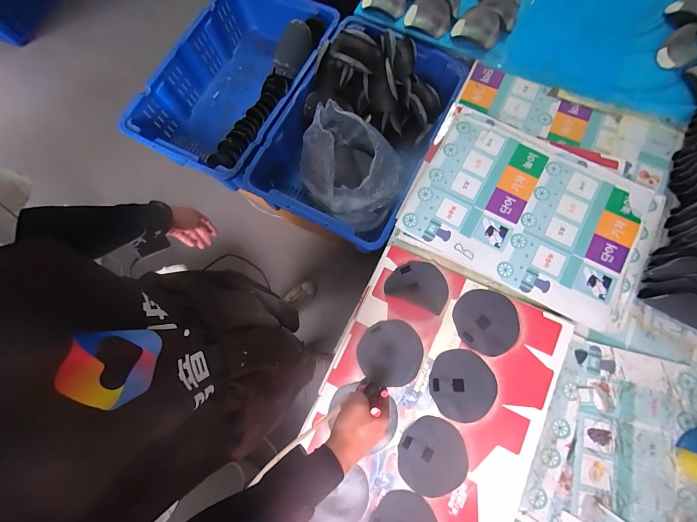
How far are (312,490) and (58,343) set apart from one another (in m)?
0.346

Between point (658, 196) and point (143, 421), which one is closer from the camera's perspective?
point (143, 421)

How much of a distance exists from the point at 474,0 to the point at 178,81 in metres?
1.047

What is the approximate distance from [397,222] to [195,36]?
97.6cm

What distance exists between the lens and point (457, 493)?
63.6cm

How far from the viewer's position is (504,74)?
0.910 meters

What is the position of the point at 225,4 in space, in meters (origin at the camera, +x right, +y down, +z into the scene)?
(-0.418, -0.869, 1.013)

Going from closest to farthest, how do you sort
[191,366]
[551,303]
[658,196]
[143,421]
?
[143,421] < [191,366] < [551,303] < [658,196]

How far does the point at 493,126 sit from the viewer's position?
0.840 m

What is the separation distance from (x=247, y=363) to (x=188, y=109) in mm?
1070

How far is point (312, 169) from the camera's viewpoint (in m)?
0.913

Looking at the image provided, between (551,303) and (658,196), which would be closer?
(551,303)

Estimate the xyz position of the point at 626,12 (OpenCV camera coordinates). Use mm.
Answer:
(898, -801, 966)

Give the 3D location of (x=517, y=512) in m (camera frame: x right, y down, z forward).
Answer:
(0.354, 0.528, 0.628)

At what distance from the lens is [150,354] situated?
0.274 m

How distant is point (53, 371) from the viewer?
0.211 m

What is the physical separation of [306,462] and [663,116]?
1282 millimetres

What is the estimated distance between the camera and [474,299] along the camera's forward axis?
0.733 metres

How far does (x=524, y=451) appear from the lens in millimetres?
646

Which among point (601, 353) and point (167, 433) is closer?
point (167, 433)

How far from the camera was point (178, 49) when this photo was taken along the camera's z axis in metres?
1.005

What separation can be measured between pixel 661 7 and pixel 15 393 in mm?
1712

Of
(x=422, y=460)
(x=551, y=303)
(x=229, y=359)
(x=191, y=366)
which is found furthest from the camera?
(x=551, y=303)
